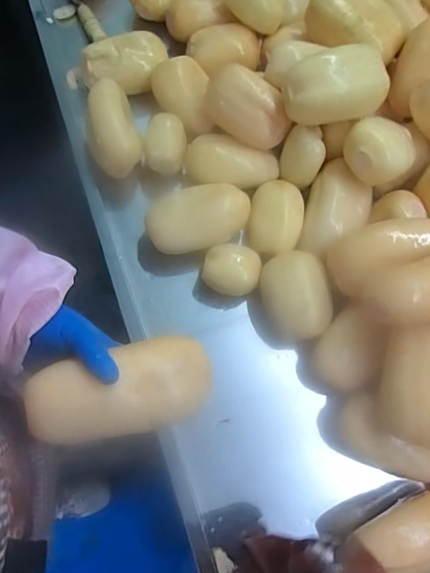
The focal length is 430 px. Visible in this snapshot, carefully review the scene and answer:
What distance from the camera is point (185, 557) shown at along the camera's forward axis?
3.663ft

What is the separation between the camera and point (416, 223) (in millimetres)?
488

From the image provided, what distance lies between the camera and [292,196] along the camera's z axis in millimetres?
556

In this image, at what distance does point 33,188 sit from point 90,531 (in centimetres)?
100.7

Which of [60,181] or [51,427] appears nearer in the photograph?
[51,427]

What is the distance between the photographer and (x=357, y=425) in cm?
48.5

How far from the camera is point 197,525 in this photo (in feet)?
1.710

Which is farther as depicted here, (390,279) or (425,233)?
(425,233)

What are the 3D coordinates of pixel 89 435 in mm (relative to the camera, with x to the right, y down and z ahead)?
(-111, 132, 379)

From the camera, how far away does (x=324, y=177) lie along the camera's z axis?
0.580 m

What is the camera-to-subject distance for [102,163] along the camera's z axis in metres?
0.589

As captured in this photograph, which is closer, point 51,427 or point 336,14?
point 51,427

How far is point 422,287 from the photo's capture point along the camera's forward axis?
0.423 m

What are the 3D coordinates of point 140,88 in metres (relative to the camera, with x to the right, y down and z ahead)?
(-0.113, -0.299, 0.645)

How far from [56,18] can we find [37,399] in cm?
63.9

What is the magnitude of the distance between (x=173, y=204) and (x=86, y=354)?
0.237m

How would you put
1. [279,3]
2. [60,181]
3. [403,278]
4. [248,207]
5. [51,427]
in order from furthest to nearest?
1. [60,181]
2. [279,3]
3. [248,207]
4. [403,278]
5. [51,427]

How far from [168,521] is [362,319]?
0.904 m

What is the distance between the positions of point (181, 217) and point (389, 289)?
0.824ft

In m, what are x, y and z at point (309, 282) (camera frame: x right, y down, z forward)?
(0.112, -0.005, 0.511)

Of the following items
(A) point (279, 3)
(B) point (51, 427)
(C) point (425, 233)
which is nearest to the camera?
(B) point (51, 427)

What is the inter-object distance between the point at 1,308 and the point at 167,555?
101.7 cm

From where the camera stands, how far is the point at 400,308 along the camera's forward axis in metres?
0.431
